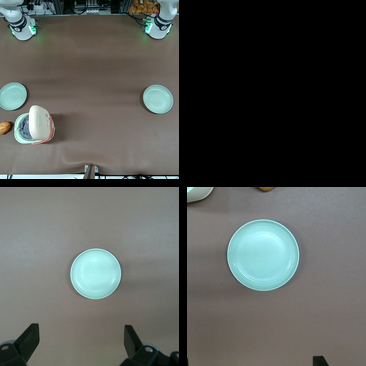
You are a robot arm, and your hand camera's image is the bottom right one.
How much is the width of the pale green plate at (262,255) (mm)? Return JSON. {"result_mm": 202}
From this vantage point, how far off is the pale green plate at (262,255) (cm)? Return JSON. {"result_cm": 59.6}
